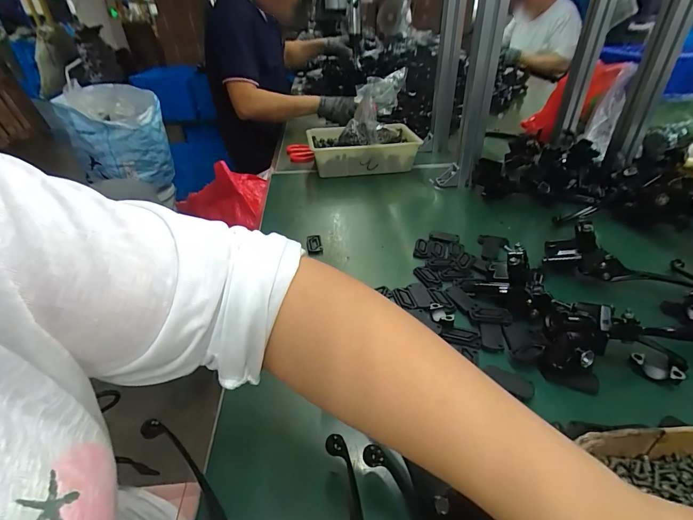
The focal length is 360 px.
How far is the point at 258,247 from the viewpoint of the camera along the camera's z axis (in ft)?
0.746

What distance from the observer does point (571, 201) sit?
0.647 metres

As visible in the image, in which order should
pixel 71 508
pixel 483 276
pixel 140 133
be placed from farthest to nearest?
1. pixel 140 133
2. pixel 483 276
3. pixel 71 508

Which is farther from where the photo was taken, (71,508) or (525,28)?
(525,28)

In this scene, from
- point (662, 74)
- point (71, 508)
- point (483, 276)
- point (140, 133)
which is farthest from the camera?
point (140, 133)

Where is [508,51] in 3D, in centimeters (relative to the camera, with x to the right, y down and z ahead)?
(72.2, -92.9, 159.8)

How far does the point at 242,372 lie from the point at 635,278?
19.76 inches

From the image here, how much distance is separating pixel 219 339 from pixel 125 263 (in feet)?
0.211

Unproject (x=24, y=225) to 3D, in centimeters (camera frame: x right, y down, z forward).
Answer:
(-13.9, -1.5, 15.4)

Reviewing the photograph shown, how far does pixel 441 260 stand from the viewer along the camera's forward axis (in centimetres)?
53.3

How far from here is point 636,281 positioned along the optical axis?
0.462 meters

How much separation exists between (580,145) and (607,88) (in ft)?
0.727

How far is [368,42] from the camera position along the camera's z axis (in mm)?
2291

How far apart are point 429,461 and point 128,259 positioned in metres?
0.189

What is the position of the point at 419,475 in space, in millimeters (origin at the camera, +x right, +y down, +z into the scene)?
(55, 162, 268)

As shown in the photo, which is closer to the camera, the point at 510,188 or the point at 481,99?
the point at 481,99

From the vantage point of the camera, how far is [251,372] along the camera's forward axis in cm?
22.4

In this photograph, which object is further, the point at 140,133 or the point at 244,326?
the point at 140,133

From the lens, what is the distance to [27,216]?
0.513ft

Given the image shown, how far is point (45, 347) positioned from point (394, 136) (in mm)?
830

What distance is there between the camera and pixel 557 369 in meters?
0.355

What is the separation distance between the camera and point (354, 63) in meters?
1.627

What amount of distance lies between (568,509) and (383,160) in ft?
2.401
